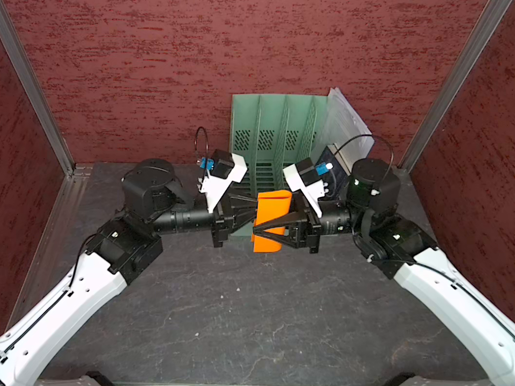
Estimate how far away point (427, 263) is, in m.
0.489
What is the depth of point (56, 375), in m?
0.809
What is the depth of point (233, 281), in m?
0.962
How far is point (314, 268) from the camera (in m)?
0.986
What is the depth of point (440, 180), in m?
1.091
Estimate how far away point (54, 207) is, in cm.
117.9
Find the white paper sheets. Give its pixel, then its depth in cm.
(345, 130), 98.5 cm
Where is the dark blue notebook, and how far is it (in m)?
(326, 158), 1.041 m
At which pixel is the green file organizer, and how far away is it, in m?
(275, 131), 1.148 m
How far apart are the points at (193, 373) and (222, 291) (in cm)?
21.2
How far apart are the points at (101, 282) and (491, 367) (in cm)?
49.6
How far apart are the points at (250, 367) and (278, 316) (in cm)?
14.5
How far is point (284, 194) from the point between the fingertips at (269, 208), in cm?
3.6
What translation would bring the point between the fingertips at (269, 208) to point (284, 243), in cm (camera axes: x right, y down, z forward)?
2.5, 5.8, 0.3
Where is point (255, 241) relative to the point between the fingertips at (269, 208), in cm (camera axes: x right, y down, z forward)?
-2.2, 5.8, 2.3
